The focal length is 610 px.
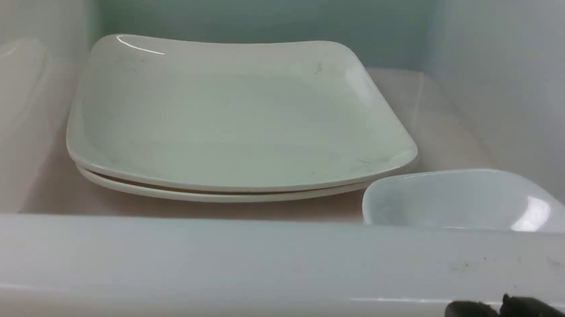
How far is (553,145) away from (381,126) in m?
0.12

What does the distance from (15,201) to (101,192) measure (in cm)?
5.1

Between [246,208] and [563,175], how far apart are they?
20.1 cm

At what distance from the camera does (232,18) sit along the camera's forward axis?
0.59 m

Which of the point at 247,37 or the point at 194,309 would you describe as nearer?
the point at 194,309

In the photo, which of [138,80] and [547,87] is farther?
[138,80]

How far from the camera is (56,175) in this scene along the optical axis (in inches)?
15.89

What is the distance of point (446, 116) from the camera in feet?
1.79

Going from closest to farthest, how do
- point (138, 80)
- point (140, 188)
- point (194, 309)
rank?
point (194, 309), point (140, 188), point (138, 80)

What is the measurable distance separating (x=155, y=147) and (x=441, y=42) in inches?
12.41

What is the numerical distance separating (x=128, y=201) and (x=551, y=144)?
10.95 inches

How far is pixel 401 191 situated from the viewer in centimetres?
36.4

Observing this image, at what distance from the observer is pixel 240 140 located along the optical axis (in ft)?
1.46

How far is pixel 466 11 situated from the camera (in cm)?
55.6

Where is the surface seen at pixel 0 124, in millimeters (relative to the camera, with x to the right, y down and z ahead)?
(-162, -19, 348)

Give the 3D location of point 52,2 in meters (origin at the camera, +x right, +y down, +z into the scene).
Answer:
(-0.167, -0.114, 0.448)

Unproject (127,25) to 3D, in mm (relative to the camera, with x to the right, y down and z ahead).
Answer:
(-149, -128, 589)

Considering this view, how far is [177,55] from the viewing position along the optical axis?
54.8 centimetres

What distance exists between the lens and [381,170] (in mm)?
398

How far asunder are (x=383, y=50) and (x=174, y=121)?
0.830ft

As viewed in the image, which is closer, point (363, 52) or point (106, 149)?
point (106, 149)

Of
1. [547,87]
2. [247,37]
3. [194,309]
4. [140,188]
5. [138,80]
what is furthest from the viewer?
[247,37]

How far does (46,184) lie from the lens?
0.40 meters
